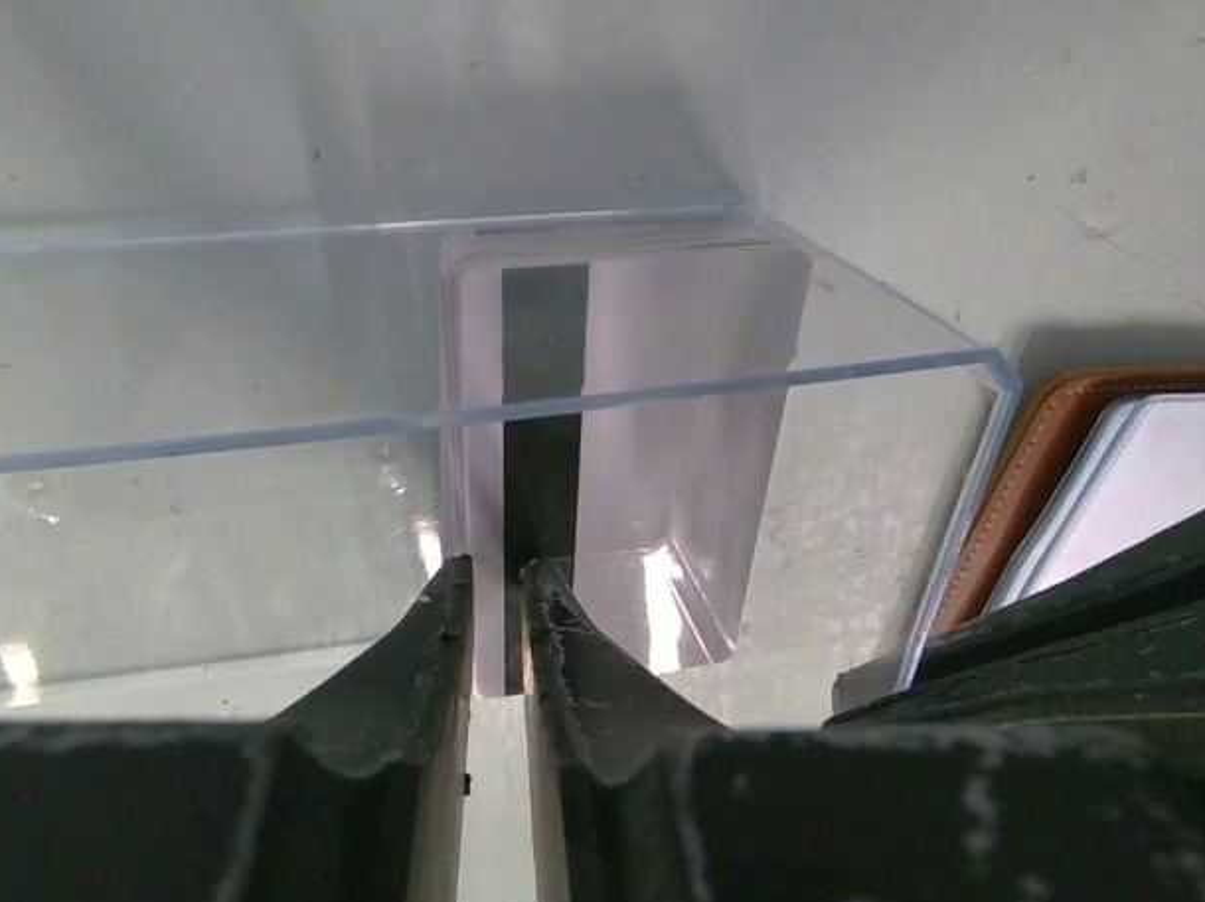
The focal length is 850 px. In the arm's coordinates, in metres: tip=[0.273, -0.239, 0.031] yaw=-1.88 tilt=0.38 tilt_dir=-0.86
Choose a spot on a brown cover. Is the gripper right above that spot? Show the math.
Brown cover: pixel (1057, 423)
Going straight down, the gripper lands at: (477, 514)
Offset right in the image ≈ 0.122 m
Offset up in the image ≈ 0.010 m
Image right, in the arm's axes = (cos(yaw), sin(yaw)) = (cos(-1.88), sin(-1.88)) = (-0.304, -0.953)
Image up, in the arm's axes = (-sin(yaw), cos(yaw)) = (0.953, -0.304)
Move = offset right × image right + offset up × image up = 0.122 × (-0.304, -0.953) + 0.010 × (0.953, -0.304) = (-0.028, -0.119) m
Target = tip + move = (0.273, -0.239) + (-0.028, -0.119) = (0.245, -0.358) m
Distance to move = √((-0.028)² + (-0.119)²) = 0.122 m
Lined up (within 0.02 m)? 0.122 ≥ 0.02, so no
